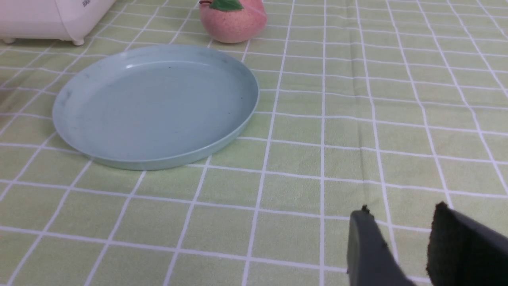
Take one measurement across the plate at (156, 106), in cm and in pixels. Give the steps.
Real span ≈ 18.4 cm
Edge pixels: (53, 121), (258, 94)
Span in pixels = √((258 - 53)² + (121 - 94)²) = 207 px
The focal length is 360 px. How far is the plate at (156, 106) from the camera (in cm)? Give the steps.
Depth = focal length × real span / span in pixels = 360 × 18.4 / 207 = 32.0 cm
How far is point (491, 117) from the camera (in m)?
0.345
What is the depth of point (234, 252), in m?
0.242
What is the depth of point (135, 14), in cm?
52.0
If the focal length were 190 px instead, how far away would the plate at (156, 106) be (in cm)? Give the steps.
Depth = focal length × real span / span in pixels = 190 × 18.4 / 207 = 16.9 cm
